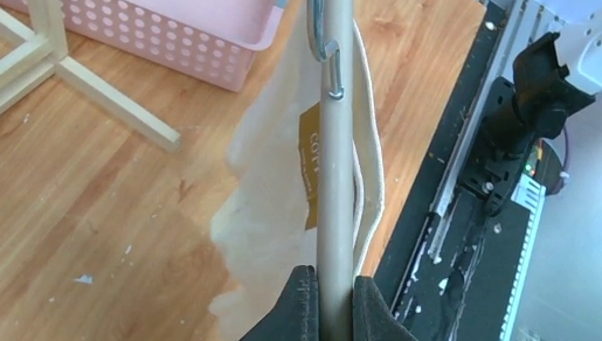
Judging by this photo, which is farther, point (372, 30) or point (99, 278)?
point (372, 30)

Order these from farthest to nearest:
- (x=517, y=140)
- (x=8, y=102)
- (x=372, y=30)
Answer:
(x=372, y=30) > (x=517, y=140) > (x=8, y=102)

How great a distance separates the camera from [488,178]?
596 mm

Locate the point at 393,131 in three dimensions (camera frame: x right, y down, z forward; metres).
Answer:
(0.110, -0.045, 0.596)

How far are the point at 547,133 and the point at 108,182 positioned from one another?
0.46 metres

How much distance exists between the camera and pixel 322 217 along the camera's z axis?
13.7 centimetres

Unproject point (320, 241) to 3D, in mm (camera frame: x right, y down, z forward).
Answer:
(6, 19, 135)

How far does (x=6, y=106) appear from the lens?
0.47 metres

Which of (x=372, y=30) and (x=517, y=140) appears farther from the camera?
(x=372, y=30)

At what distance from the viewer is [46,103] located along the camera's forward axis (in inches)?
19.23

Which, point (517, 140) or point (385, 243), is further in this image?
point (517, 140)

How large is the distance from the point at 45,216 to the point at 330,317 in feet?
1.27

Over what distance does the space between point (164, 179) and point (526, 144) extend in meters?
0.41

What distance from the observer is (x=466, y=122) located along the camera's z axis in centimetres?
64.4

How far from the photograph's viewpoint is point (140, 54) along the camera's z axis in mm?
533

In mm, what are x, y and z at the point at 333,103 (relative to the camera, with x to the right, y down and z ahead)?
(10, -19, 145)

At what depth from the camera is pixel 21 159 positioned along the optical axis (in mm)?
457

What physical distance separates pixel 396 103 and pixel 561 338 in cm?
33.3

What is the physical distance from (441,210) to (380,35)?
248 millimetres

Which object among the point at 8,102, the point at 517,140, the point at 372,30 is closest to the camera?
the point at 8,102

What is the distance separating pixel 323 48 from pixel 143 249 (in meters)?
0.35

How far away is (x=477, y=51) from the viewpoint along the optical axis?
28.51 inches

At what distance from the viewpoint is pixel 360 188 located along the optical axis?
0.15 metres
